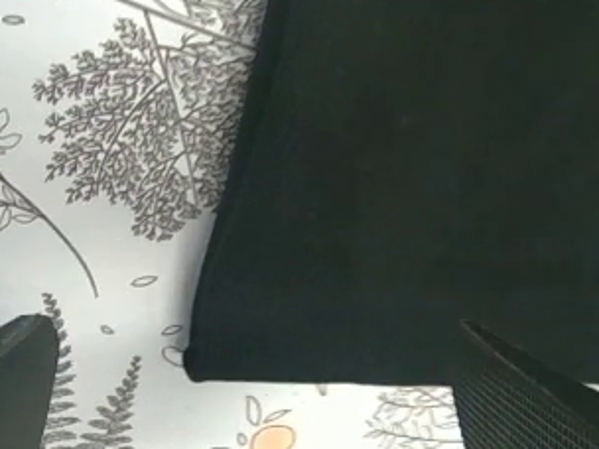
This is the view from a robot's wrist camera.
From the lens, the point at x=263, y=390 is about 204mm away.
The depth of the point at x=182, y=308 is 185mm.
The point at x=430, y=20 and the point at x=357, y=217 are 47mm apart.
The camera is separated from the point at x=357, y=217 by 185mm.
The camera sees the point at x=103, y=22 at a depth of 155mm.
